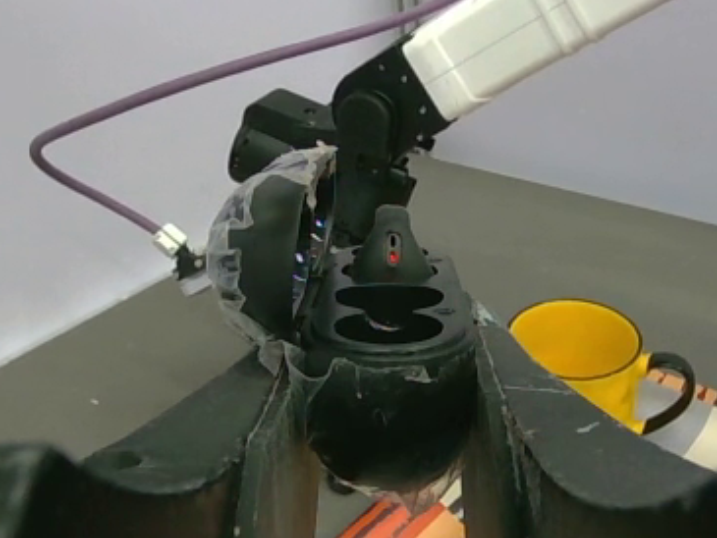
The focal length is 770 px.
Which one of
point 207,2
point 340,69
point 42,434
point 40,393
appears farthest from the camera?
point 340,69

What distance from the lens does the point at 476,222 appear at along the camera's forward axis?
84.7 cm

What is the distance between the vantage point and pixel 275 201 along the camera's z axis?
113 mm

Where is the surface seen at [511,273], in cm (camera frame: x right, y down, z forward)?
(15.0, 0.4, 74.8)

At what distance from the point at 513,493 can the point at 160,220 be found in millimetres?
794

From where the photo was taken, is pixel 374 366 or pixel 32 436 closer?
pixel 374 366

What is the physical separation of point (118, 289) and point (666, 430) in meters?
0.552

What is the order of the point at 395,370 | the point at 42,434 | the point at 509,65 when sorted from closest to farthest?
the point at 395,370
the point at 509,65
the point at 42,434

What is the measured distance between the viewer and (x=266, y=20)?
860 millimetres

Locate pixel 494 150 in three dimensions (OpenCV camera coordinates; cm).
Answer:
(18.2, -16.0, 101.6)

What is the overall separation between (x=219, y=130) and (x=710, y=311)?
1.758 feet

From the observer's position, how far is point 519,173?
39.48 inches

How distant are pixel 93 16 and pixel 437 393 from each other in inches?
27.85

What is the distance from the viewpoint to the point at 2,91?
2.210 feet

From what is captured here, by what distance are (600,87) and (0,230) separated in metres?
0.654

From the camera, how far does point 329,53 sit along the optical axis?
94.4cm

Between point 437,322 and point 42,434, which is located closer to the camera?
point 437,322

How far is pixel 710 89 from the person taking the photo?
2.585ft

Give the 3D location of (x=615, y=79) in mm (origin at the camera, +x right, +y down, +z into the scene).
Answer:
(295, -217, 856)

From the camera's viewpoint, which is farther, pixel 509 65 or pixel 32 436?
pixel 32 436

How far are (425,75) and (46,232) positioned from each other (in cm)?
46.5

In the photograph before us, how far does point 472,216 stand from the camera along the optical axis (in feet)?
2.831

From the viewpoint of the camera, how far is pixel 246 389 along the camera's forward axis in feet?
0.325
